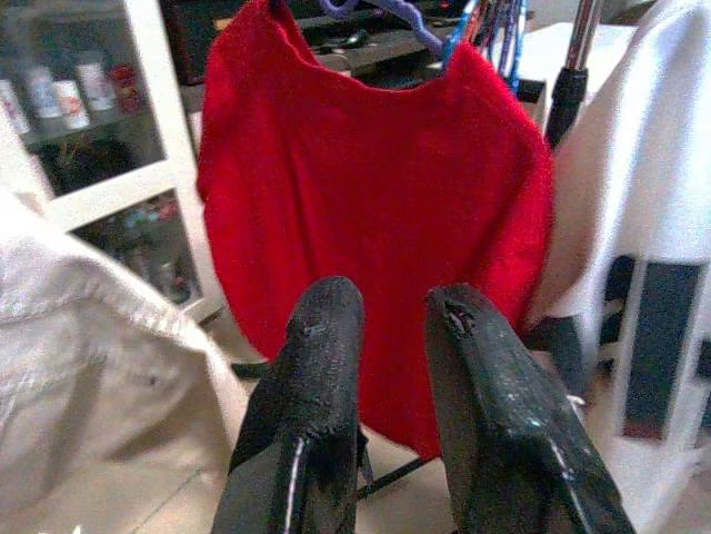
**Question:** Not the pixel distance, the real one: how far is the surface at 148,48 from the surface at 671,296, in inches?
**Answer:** 36 in

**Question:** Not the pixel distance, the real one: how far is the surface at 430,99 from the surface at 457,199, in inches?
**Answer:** 2 in

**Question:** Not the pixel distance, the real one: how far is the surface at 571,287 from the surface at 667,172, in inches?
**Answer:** 3 in

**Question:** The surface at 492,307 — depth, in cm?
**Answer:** 8 cm

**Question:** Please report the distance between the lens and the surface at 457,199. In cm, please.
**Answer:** 27 cm

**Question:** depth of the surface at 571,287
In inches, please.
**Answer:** 9 in

